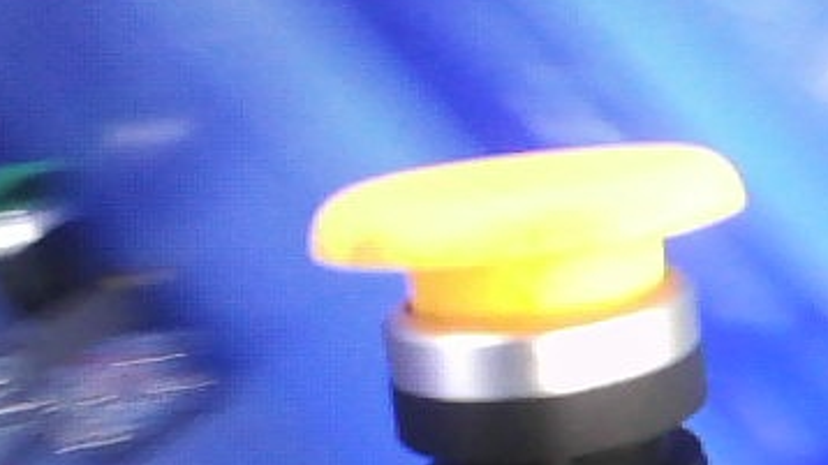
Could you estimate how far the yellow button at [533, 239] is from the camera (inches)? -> 3.7 in.
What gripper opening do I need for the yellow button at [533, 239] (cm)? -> About 1.6 cm, judging by the image.
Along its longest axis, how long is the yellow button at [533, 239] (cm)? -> Maybe 3.5 cm.
